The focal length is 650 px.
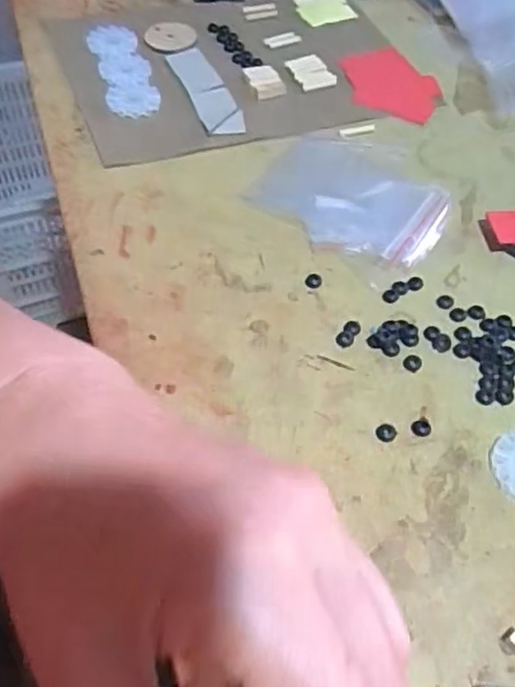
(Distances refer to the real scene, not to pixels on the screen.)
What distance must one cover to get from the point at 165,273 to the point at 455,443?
0.638 feet

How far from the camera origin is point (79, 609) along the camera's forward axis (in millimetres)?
139

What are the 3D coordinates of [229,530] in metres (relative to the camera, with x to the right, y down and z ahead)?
(-0.006, 0.038, 0.131)

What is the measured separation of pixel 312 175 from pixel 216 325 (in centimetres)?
14.7

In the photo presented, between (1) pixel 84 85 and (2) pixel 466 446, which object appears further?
(1) pixel 84 85

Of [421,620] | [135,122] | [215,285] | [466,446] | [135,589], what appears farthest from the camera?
[135,122]

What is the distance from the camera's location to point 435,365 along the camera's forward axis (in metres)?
0.365

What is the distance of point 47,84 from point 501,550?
1.479 ft

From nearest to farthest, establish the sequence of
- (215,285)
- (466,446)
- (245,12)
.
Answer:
(466,446)
(215,285)
(245,12)

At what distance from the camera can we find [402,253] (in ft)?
1.332

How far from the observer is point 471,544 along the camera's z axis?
0.301 metres

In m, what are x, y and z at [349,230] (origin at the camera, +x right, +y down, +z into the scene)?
(0.061, -0.074, 0.421)

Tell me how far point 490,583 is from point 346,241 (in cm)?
22.2

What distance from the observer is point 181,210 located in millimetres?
433

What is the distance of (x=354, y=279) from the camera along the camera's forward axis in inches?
15.77

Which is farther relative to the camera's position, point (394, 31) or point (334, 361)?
point (394, 31)

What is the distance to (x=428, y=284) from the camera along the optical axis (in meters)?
0.402

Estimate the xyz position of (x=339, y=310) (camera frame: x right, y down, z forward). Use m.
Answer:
(0.050, -0.020, 0.387)

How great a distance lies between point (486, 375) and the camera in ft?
1.181

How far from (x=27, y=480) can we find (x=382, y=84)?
491 millimetres

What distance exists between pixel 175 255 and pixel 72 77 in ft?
0.668

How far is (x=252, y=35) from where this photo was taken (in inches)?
22.14

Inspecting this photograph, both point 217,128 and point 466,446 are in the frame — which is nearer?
point 466,446
